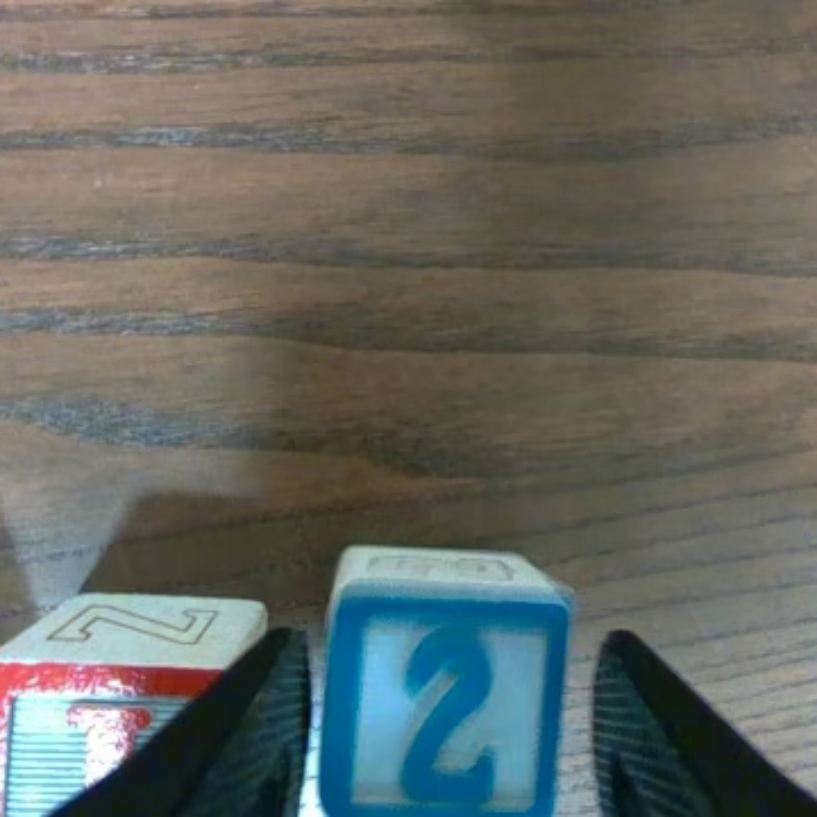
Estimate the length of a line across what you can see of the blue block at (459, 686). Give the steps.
Physical span ≈ 2.9 cm
Edge pixels: (326, 680), (562, 692)
Apparent span = √((562 − 326)² + (692 − 680)²) = 236 px
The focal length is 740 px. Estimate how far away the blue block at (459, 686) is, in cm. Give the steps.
Depth = focal length × physical span ÷ apparent span = 740 × 2.9 ÷ 236 = 9.1 cm
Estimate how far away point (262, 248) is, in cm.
11.7
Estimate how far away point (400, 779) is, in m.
0.089
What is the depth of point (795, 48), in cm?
12.7
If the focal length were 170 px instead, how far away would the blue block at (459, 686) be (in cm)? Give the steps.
Depth = focal length × physical span ÷ apparent span = 170 × 2.9 ÷ 236 = 2.1 cm
